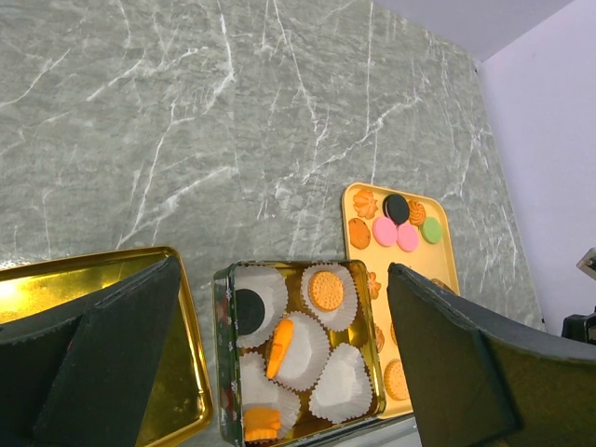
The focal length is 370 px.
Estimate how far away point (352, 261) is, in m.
0.438
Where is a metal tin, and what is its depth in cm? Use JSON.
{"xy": [309, 430], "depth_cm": 35.8}
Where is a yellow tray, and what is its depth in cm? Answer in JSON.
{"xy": [179, 412], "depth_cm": 33.1}
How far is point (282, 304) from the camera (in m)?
0.396
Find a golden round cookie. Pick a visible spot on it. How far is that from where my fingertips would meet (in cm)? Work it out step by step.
Where the fingertips would meet: pixel (282, 269), depth ≈ 14.9 cm
Golden round cookie: pixel (326, 288), depth ≈ 43.6 cm
Ahead = object depth − fingertip depth = 43.6 − 14.9 = 28.7 cm
Right of the fingertips ≈ 4.1 cm
Down from the fingertips ≈ 5.7 cm
Straight-line distance = √(ahead² + right² + down²) = √(28.7² + 4.1² + 5.7²) = 29.5 cm
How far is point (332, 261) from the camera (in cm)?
43.0
